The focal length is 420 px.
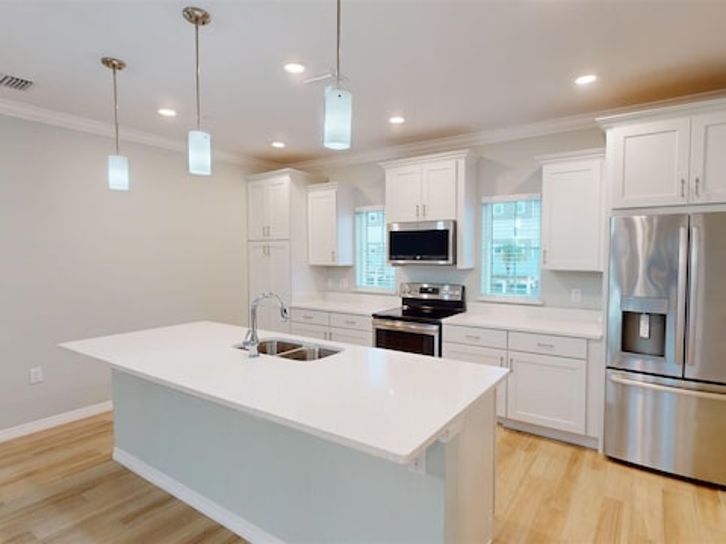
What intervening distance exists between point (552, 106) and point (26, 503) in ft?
14.2

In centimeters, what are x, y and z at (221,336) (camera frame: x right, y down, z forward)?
(-90, 42, 274)

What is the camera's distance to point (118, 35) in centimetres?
225

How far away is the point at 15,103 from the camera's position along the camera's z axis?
3288 mm

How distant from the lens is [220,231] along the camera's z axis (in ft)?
15.7

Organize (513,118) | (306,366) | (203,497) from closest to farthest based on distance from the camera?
(306,366), (203,497), (513,118)

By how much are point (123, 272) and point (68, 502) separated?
2.06m

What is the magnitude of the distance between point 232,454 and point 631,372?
252cm

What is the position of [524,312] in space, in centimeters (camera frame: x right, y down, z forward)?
(146, 36, 367)

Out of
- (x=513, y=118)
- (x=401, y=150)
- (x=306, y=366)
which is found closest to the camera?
(x=306, y=366)

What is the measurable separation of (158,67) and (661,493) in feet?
13.1

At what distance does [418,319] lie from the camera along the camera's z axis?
3675 mm

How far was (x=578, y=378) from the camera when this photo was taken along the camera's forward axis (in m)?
2.94

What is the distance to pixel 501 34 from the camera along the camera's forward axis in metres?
2.12

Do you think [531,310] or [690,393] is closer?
[690,393]

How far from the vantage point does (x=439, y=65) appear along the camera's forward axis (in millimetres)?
2505

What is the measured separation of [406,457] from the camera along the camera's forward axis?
112 centimetres

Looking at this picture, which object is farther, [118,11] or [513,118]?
[513,118]

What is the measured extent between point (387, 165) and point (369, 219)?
0.84 metres

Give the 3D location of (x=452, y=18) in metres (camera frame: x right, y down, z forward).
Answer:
(0.44, -1.23, 2.00)

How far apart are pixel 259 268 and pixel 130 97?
2.29 metres

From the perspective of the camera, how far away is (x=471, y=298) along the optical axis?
400 cm

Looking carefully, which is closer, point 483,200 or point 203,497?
point 203,497
